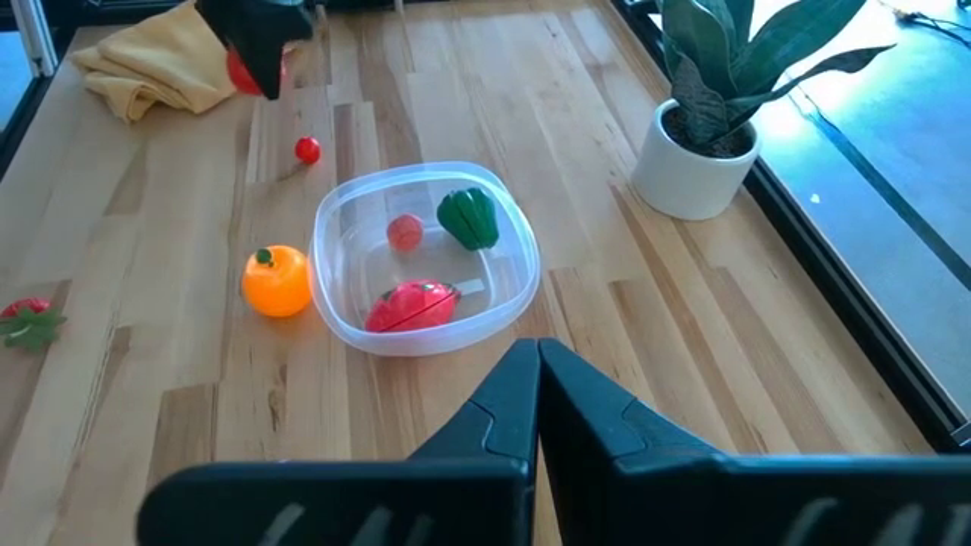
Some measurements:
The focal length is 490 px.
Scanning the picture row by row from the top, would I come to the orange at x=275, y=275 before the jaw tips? yes
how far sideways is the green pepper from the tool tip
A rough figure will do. left: 31mm
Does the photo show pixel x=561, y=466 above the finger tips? no
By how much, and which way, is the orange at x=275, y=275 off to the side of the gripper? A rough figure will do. left: 174mm
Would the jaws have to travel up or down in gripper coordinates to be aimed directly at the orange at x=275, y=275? down
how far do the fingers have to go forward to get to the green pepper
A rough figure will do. approximately 316mm
